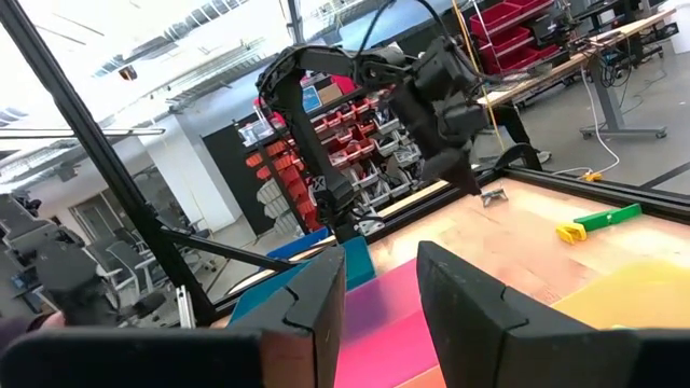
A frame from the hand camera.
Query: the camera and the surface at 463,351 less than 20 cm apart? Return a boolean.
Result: True
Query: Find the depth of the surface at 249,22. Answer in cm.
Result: Approx. 413 cm
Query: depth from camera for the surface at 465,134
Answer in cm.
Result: Approx. 51 cm
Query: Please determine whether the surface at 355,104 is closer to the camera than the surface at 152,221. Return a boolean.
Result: False
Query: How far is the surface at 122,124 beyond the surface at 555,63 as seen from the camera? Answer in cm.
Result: Approx. 218 cm
